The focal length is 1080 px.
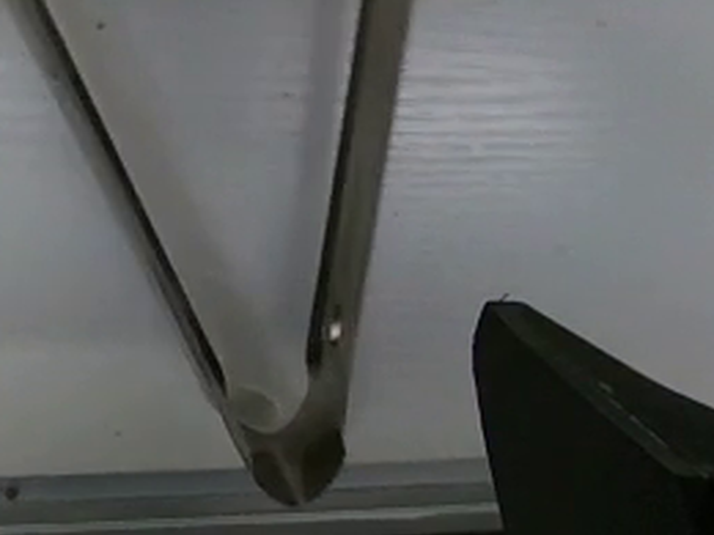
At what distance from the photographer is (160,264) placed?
0.223 meters

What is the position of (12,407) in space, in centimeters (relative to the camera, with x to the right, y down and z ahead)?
(-7.7, 3.1, 23.5)

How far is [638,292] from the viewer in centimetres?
26.6

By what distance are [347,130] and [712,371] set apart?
12.5 centimetres

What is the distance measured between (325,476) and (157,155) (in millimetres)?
92

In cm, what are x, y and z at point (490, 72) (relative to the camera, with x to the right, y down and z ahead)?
(2.7, -4.0, 22.3)

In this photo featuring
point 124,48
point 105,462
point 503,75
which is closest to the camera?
point 124,48

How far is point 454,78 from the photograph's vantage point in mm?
222

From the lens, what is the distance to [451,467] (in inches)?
11.05

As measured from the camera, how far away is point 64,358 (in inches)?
9.12

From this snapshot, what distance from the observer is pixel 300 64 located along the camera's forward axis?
210mm

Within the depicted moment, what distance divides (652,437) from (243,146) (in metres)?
0.134

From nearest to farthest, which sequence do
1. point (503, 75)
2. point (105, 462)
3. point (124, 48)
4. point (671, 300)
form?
1. point (124, 48)
2. point (503, 75)
3. point (105, 462)
4. point (671, 300)

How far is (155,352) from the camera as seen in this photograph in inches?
9.34

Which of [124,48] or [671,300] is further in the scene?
[671,300]

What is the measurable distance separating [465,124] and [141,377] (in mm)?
90

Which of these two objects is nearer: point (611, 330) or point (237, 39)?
point (237, 39)

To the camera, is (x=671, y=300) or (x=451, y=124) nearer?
(x=451, y=124)

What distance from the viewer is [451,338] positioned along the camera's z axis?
0.258m

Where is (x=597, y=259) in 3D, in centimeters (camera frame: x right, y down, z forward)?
(5.4, -0.2, 25.7)

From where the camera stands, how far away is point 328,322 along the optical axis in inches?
9.66

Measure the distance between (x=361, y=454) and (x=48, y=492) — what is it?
7.6cm

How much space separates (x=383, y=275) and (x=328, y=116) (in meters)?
0.042
